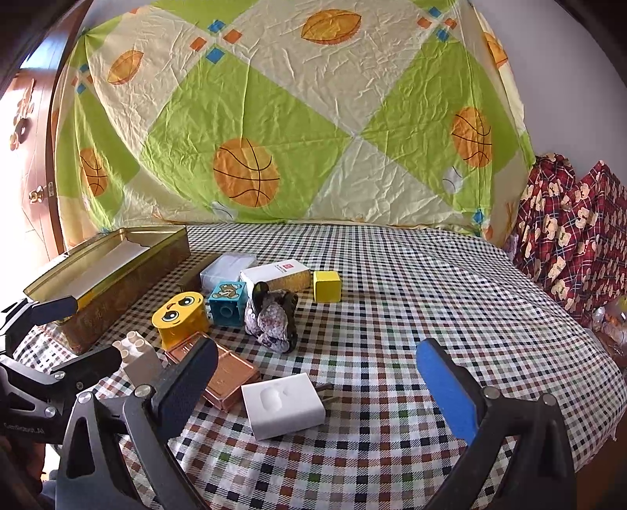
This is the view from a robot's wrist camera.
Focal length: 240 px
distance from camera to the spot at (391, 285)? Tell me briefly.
Around 0.310 m.
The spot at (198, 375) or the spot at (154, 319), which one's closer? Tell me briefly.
Going with the spot at (198, 375).
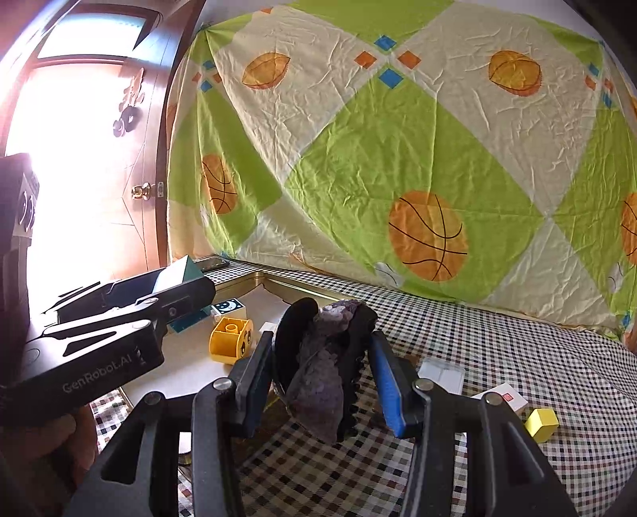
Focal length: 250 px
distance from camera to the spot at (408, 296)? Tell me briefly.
Around 0.466 m.
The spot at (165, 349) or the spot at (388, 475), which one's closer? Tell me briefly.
Going with the spot at (388, 475).
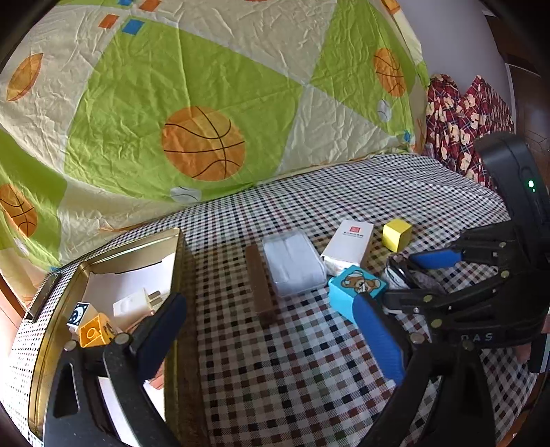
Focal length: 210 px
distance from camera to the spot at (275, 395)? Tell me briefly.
Around 0.117 m.
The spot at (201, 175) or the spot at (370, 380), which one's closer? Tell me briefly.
Going with the spot at (370, 380).
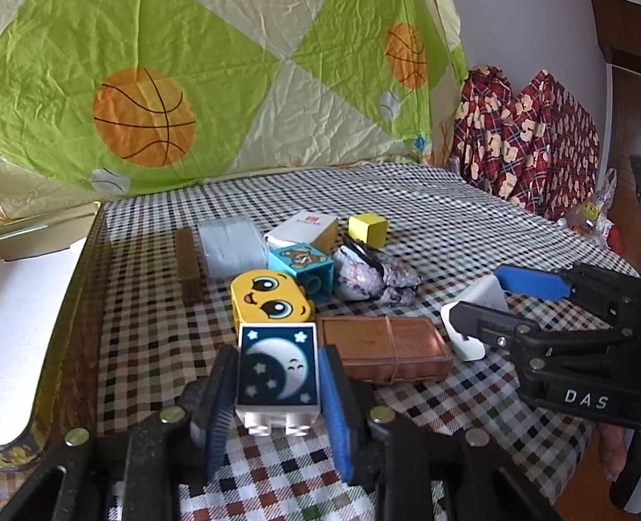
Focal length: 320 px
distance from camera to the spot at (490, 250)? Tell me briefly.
Around 0.324 m.
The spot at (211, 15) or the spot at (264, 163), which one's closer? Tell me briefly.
Going with the spot at (211, 15).
